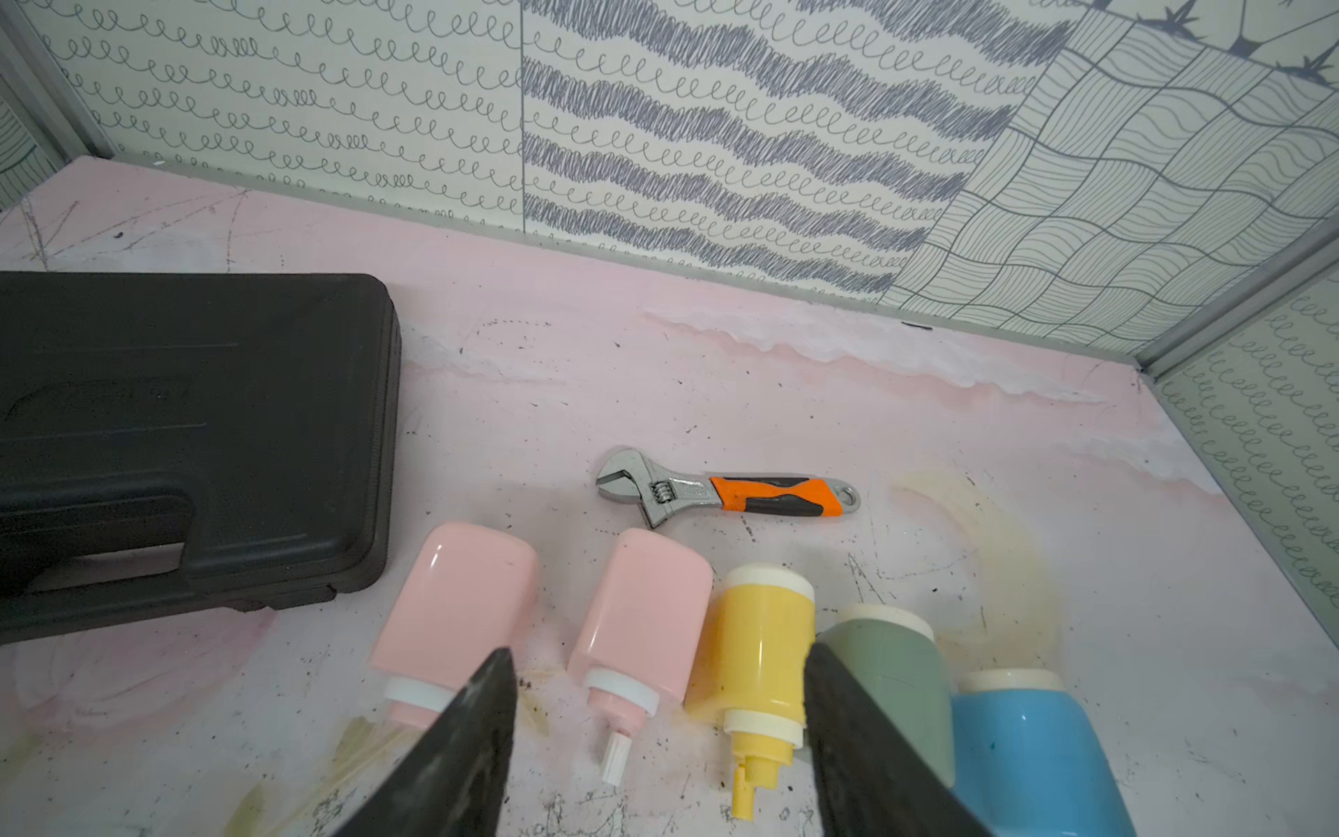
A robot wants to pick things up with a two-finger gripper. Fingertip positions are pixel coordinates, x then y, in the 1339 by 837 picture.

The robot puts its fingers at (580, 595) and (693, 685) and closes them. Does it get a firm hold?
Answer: Yes

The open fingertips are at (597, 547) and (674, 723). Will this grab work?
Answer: Yes

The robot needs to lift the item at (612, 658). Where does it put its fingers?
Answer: [[579, 596], [697, 661]]

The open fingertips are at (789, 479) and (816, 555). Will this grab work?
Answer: No

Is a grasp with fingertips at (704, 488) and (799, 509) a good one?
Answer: No

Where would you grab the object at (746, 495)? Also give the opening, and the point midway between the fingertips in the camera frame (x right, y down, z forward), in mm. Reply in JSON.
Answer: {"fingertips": [[731, 469], [737, 529]], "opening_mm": 45, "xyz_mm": [55, 64, 349]}

